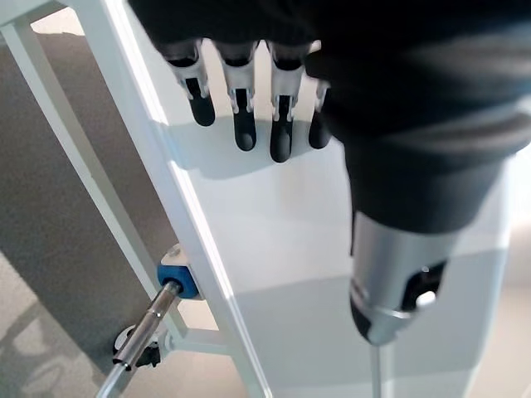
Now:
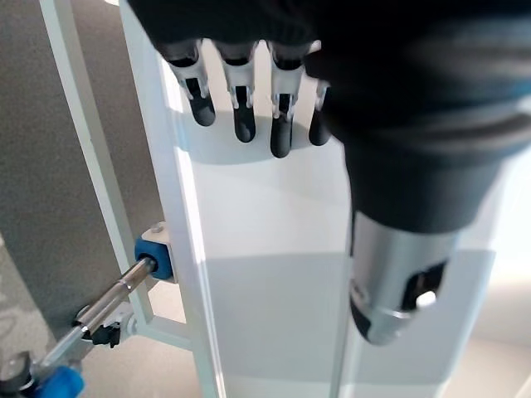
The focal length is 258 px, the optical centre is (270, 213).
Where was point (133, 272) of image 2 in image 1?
[160, 298]
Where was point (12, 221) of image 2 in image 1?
[34, 268]
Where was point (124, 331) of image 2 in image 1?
[162, 349]
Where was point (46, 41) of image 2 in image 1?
[26, 87]
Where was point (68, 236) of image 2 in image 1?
[90, 271]
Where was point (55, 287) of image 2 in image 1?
[88, 321]
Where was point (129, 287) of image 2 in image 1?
[159, 314]
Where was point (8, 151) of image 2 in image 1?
[15, 202]
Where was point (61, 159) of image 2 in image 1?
[67, 199]
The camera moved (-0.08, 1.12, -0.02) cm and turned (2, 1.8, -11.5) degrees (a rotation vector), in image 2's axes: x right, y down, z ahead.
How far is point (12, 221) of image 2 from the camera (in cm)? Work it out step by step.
Same point in image 1: (34, 268)
Lens distortion: small
Without the rotation = (34, 268) rotated by (-2, -1.8, 11.5) degrees = (10, 228)
Parallax in y = 228 − 221 = 7 px, too small to triangulate
Depth ≈ 39.2 cm
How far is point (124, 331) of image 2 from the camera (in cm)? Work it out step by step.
Same point in image 1: (162, 349)
Lens distortion: small
Without the rotation = (162, 349) rotated by (-2, -1.8, 11.5) degrees = (123, 337)
Parallax in y = 337 − 331 = 6 px, too small to triangulate
Depth ≈ 50.5 cm
